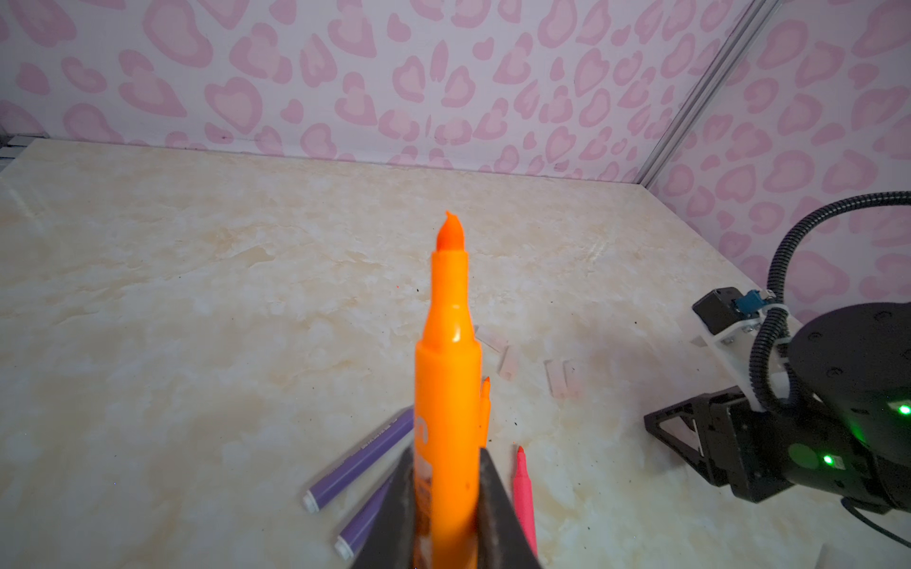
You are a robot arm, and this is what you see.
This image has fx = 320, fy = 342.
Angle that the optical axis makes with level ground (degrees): 43
